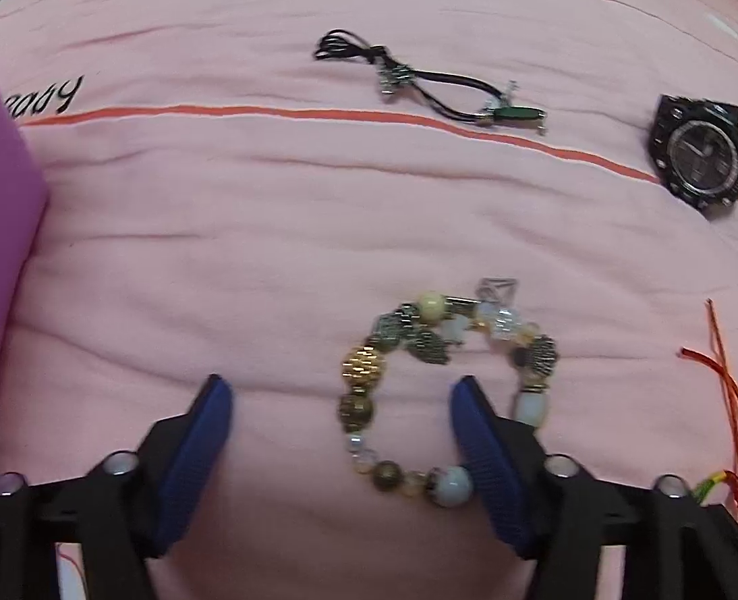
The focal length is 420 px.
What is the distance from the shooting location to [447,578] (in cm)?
9.1

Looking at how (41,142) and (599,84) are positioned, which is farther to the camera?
(599,84)

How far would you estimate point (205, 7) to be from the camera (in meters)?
0.212

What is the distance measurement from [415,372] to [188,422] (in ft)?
0.206

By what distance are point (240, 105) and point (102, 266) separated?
0.301ft

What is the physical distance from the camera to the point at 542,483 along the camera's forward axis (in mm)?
73

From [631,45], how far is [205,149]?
12.17 inches

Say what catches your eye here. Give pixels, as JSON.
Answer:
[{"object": "beaded bracelet", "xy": [436, 387]}]

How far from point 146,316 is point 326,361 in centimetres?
6.0

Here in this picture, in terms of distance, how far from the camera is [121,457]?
0.233 ft

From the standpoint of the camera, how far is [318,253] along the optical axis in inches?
5.19

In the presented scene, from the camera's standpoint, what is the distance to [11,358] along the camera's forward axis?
0.354 feet

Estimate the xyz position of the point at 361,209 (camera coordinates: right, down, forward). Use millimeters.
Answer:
(-2, -31, 140)

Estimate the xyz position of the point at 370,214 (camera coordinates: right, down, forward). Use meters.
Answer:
(0.000, -0.029, 0.139)

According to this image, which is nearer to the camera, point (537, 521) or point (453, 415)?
point (537, 521)

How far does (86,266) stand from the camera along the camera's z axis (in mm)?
126

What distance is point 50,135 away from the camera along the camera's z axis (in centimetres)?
15.4
